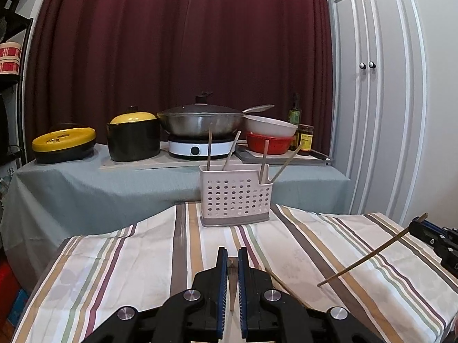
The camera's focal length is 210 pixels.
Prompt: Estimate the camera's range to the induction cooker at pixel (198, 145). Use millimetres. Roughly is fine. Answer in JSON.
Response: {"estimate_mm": 663}

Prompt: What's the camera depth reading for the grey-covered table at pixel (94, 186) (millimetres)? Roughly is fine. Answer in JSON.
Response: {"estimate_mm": 564}

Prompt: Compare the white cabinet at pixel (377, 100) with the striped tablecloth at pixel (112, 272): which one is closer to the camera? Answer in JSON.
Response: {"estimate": "striped tablecloth"}

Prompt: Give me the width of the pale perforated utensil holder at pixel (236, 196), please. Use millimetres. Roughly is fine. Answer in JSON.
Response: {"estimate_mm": 185}

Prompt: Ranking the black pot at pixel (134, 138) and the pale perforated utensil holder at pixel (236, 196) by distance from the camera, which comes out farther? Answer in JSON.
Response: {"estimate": "black pot"}

